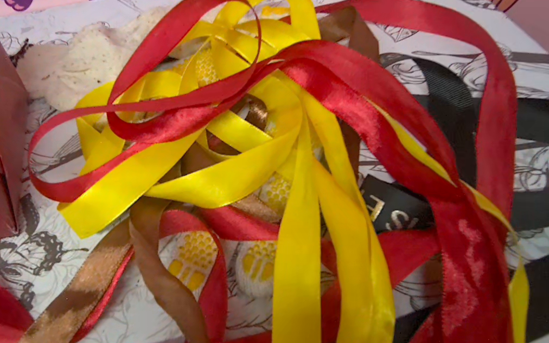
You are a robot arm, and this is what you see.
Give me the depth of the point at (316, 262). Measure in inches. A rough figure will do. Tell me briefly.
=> Roughly 6 inches from the viewpoint.
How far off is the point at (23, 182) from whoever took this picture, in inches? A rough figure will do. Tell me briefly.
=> Maybe 8 inches.
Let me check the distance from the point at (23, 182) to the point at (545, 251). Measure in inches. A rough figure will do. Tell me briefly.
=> Around 11 inches.
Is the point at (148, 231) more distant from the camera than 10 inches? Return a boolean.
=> False
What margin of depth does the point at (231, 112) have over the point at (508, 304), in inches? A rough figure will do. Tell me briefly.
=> Around 2 inches, I think.
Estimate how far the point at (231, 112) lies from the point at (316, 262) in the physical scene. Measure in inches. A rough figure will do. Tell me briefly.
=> ~4 inches
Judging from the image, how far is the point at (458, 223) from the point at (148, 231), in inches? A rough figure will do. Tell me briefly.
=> Straight line: 5 inches.
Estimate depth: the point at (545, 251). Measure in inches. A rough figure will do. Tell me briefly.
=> The point at (545, 251) sits about 8 inches away.
